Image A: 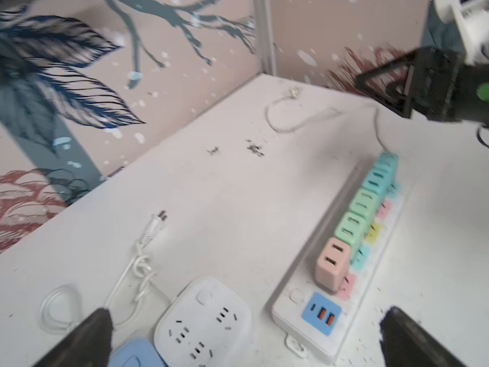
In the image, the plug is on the right.
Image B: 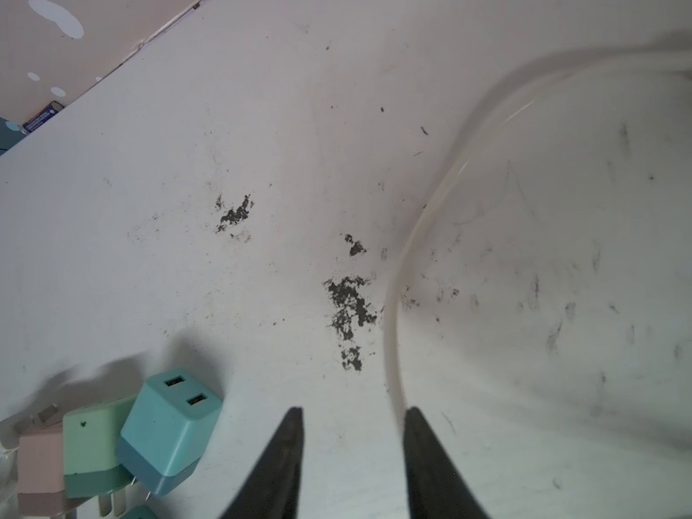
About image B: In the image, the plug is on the left.
